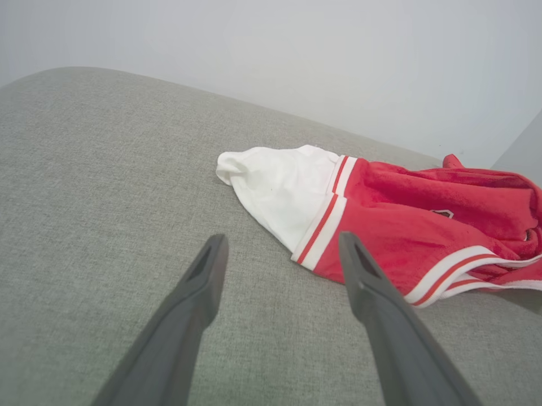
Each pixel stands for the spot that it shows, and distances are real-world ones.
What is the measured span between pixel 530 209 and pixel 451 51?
1.484ft

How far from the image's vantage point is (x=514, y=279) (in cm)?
20.0

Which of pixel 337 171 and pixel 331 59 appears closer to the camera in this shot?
pixel 337 171

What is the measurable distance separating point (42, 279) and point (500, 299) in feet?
1.083

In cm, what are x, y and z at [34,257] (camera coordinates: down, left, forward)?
(3.3, 14.0, 16.7)

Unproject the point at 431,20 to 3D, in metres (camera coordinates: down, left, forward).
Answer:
(-0.344, -0.299, 0.483)

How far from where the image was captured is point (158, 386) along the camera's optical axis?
0.189 feet

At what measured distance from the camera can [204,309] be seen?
7.9cm

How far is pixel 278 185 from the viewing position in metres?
0.227

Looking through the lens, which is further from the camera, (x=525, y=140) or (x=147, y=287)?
(x=525, y=140)

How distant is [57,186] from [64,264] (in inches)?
2.85

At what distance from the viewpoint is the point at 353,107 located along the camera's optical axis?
60.3 centimetres

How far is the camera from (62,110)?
28.6cm

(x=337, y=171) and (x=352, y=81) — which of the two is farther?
(x=352, y=81)

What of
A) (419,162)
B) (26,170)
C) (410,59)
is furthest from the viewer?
(410,59)

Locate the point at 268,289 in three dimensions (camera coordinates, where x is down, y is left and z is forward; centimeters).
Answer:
(5.6, 0.2, 18.2)

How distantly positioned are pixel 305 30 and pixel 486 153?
53.8cm

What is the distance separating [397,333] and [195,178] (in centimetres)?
21.1

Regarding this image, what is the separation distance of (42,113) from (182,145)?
0.470 feet

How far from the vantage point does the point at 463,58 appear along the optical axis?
0.520 meters

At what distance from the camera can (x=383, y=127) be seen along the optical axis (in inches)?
24.78

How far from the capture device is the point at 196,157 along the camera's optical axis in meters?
0.266

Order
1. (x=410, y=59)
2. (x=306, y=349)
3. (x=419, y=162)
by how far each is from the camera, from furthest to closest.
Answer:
(x=410, y=59), (x=419, y=162), (x=306, y=349)
